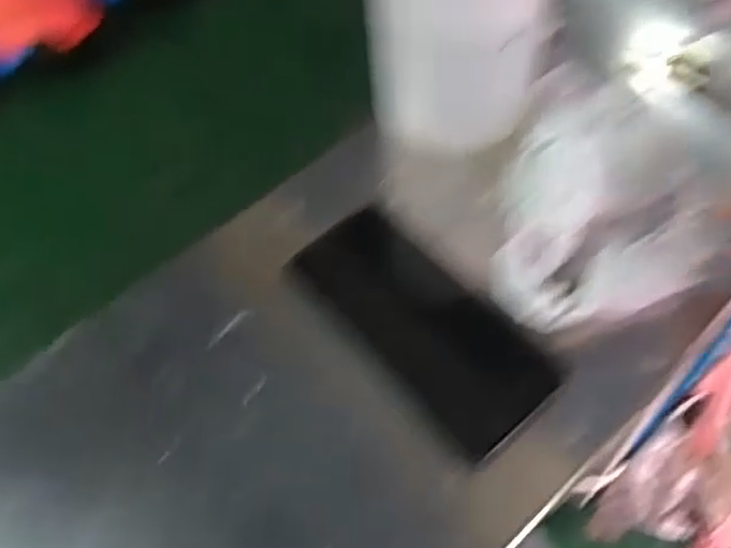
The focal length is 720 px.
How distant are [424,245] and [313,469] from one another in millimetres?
137

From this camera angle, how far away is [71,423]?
368 mm

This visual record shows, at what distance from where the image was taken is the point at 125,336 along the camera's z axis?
395 mm

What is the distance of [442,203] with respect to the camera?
428 millimetres

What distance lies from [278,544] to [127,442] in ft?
0.310

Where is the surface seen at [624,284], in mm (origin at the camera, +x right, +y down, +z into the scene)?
(137, 6, 381)

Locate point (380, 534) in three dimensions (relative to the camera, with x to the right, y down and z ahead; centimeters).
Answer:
(0.7, 11.9, 33.4)

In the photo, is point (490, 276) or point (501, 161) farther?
point (501, 161)

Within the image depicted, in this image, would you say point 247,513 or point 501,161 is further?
point 501,161

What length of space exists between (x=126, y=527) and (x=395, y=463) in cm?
12.8

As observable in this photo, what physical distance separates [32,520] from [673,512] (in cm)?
78.5

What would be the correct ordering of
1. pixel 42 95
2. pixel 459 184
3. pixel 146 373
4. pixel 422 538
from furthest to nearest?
pixel 42 95 > pixel 459 184 > pixel 146 373 > pixel 422 538

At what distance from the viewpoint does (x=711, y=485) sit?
840 mm

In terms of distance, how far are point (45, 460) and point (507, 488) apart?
224 mm

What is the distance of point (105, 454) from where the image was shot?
361 mm

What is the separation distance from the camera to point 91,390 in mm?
378

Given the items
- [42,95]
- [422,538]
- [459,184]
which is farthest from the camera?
[42,95]

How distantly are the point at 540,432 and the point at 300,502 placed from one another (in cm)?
12.2

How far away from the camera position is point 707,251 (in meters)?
0.381

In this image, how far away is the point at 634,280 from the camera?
15.03 inches

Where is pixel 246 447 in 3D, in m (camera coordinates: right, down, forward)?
(-0.058, 0.085, 0.357)

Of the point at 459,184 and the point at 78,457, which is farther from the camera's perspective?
the point at 459,184

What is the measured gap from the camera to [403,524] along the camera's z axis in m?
0.339
